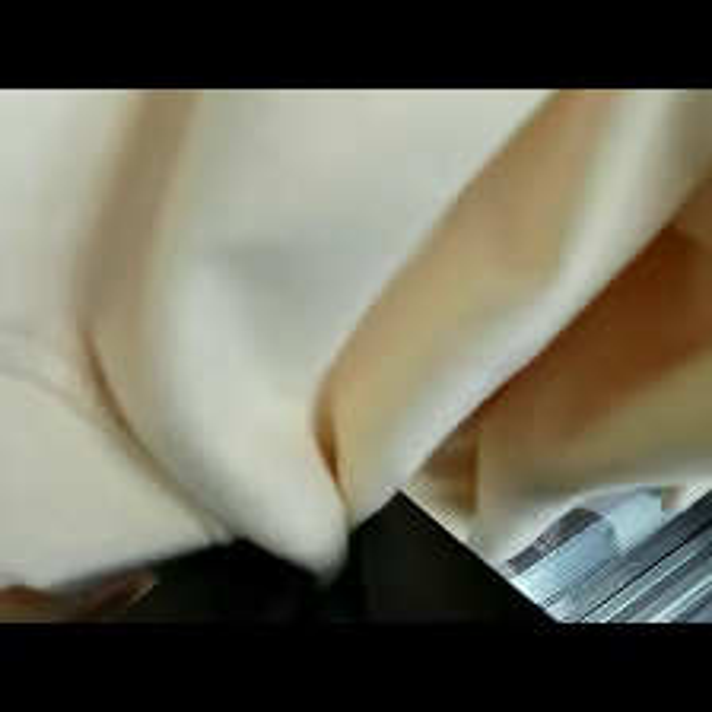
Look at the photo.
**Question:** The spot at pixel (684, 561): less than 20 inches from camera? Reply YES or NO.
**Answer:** YES

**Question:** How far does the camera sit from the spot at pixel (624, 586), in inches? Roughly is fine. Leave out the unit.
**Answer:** 14

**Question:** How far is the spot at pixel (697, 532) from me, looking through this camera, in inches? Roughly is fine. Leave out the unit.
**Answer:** 15

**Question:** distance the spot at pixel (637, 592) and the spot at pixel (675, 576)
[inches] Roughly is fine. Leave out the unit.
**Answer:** 1

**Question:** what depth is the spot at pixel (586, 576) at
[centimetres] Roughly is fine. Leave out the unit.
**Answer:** 33

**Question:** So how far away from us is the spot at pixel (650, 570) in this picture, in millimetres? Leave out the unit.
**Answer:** 371

